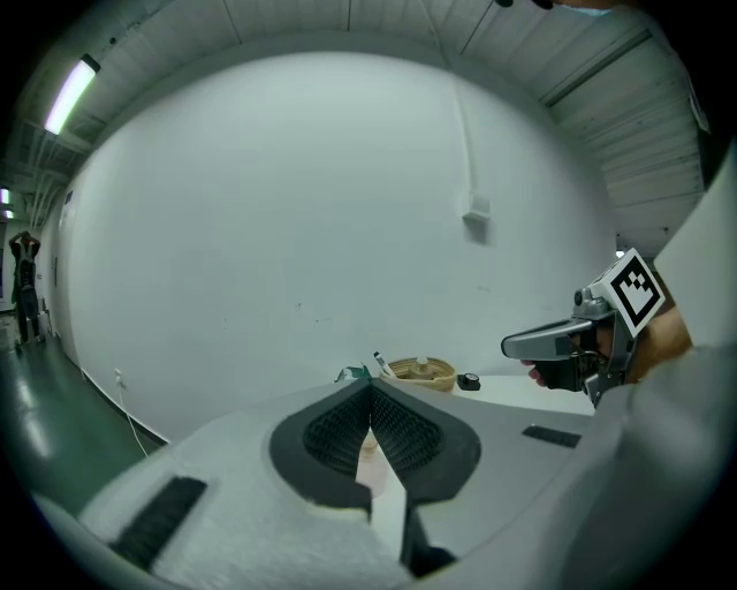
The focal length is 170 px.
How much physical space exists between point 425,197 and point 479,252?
253 mm

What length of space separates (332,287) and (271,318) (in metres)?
0.197

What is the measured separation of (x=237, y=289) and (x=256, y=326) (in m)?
0.120

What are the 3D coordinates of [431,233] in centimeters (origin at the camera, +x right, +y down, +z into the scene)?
(18.8, -18.2, 49.1)

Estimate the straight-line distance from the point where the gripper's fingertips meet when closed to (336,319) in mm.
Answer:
377

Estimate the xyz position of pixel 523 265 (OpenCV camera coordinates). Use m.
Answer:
(0.598, -0.110, 0.538)

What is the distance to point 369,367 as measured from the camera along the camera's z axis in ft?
1.608

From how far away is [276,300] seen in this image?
1.480 feet

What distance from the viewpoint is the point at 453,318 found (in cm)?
51.5

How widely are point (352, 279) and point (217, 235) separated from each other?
0.443m

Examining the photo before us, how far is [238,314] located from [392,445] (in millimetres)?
534

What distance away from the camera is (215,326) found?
432mm

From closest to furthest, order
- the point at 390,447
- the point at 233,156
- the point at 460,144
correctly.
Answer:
1. the point at 390,447
2. the point at 233,156
3. the point at 460,144

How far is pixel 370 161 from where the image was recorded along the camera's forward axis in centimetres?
45.5

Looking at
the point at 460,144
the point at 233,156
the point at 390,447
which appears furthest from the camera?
the point at 460,144

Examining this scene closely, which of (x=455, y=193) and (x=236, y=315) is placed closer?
(x=236, y=315)

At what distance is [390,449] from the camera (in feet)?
0.258

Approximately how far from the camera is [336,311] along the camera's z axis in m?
0.472

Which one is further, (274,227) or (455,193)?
(455,193)

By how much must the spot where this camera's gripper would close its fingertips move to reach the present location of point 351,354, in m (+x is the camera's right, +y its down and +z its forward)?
(-0.056, 0.121, 0.374)

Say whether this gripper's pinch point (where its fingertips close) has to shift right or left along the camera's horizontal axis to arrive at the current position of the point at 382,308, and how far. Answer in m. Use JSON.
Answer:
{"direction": "right", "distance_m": 0.032}

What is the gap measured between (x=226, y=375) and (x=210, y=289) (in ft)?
0.915

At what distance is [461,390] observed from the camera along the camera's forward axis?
45.4cm

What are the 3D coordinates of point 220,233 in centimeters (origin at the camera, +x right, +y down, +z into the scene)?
(-44.7, -18.3, 41.6)

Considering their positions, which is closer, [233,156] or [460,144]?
[233,156]

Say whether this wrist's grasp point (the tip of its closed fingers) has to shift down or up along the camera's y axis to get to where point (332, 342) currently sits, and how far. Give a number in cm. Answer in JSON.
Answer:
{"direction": "down", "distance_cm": 8.5}

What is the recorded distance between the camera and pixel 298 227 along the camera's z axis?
44.6 cm
